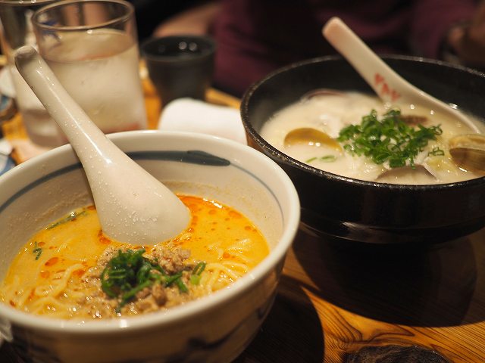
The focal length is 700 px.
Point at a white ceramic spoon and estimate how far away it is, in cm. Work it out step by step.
Position in the image: (107, 167)
Endpoints: (18, 51), (164, 240)
Span in pixels = √((164 - 18)² + (240 - 51)²) = 239 px
Real span ≈ 14.6 cm
Depth = focal length × real span / span in pixels = 700 × 14.6 / 239 = 42.8 cm
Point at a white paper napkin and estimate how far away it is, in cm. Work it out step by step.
Position in the image: (202, 119)
Endpoints: (161, 112), (243, 126)
Span in pixels = √((243 - 161)² + (126 - 112)²) = 83 px
Real span ≈ 6.8 cm
Depth = focal length × real span / span in pixels = 700 × 6.8 / 83 = 57.3 cm
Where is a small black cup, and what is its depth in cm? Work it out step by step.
Position in the image: (179, 65)
Endpoints: (142, 56), (213, 73)
Span in pixels = √((213 - 142)² + (73 - 56)²) = 73 px
Real span ≈ 6.6 cm
Depth = focal length × real span / span in pixels = 700 × 6.6 / 73 = 63.3 cm
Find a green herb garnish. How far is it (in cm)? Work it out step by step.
Position in the image: (388, 139)
Endpoints: (339, 137), (435, 139)
Span in pixels = √((435 - 339)² + (139 - 137)²) = 96 px
Real span ≈ 6.7 cm
Depth = focal length × real span / span in pixels = 700 × 6.7 / 96 = 48.9 cm
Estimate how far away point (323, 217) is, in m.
0.421
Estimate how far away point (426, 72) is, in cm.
53.7
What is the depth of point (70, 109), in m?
0.436
